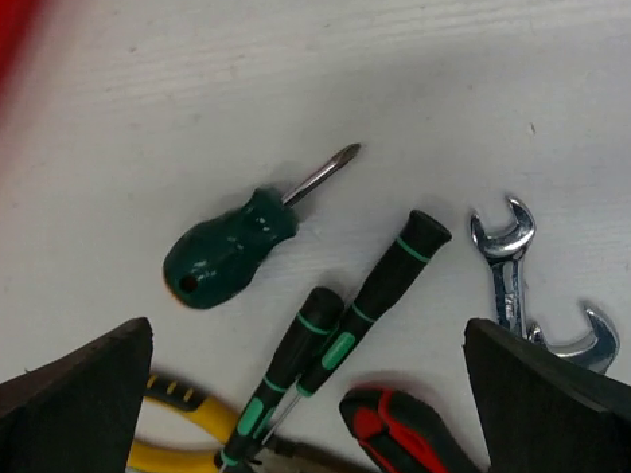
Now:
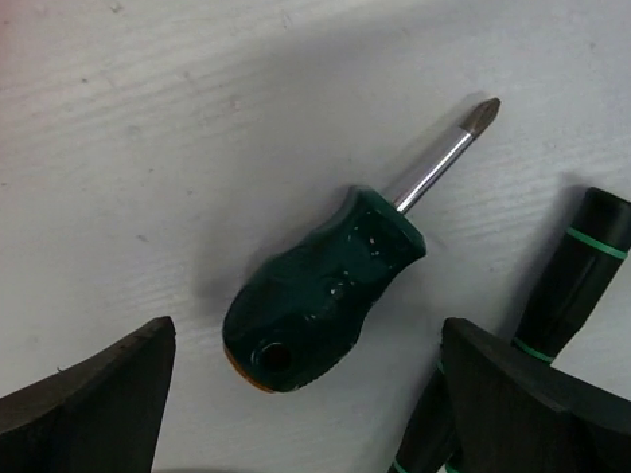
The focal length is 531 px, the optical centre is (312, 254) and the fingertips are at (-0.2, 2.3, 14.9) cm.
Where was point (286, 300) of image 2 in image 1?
[202, 249]
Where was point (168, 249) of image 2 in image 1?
[148, 204]
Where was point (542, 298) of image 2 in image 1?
[373, 280]
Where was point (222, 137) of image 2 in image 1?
[187, 139]
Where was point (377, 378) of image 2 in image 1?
[262, 315]
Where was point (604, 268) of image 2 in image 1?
[412, 267]
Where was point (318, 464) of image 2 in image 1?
[220, 369]
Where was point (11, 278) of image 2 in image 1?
[47, 208]
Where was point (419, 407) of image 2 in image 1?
[284, 339]
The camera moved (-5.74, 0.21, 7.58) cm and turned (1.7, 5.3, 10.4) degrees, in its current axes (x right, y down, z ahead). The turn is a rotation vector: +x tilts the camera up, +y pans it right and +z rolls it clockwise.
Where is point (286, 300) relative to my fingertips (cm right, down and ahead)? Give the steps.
In image 1: (202, 249)
Lens distortion: small
Corrected for the turn = (202, 249) rotated by (-1.7, -5.3, -10.4) degrees = (152, 290)
Shift in x = 152 - 286 = -134 px
Pixels from centre = 152 - 312 = -160 px
Depth = (focal length * move right - pixels from centre * move ahead) / shift = (531 * (-5.74) - (-160) * 7.58) / (-134) = (-3047.94 - (-1212.8)) / (-134) = -1835.14 / (-134) = 13.7 cm
Right of the camera = (x - centre x) * depth / focal length = (286 - 312) * 13.7 / 531 = -0.7 cm
Down from the camera = (y - centre y) * depth / focal length = (300 - 254) * 13.7 / 531 = 1.2 cm
From the fingertips = (right, down, depth) - fingertips = (-0.7, 1.2, 13.7) - (-0.2, 2.3, 14.9) = (-0.5, -1.1, -1.2) cm
If I closed now, would that point be between the fingertips? maybe
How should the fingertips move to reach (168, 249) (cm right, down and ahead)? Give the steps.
In image 1: (148, 204)
Lens distortion: small
Corrected for the turn = (148, 204) rotated by (-1.7, -5.3, -10.4) degrees = (88, 254)
Shift in x = 88 - 168 = -80 px
Pixels from centre = 88 - 312 = -224 px
Depth = (focal length * move right - pixels from centre * move ahead) / shift = (531 * (-5.74) - (-224) * 7.58) / (-80) = (-3047.94 - (-1697.92)) / (-80) = -1350.02 / (-80) = 16.9 cm
Right of the camera = (x - centre x) * depth / focal length = (168 - 312) * 16.9 / 531 = -4.6 cm
Down from the camera = (y - centre y) * depth / focal length = (249 - 254) * 16.9 / 531 = -0.2 cm
From the fingertips = (right, down, depth) - fingertips = (-4.6, -0.2, 16.9) - (-0.2, 2.3, 14.9) = (-4.4, -2.5, 2.0) cm
If I closed now, would that point be between the fingertips? no
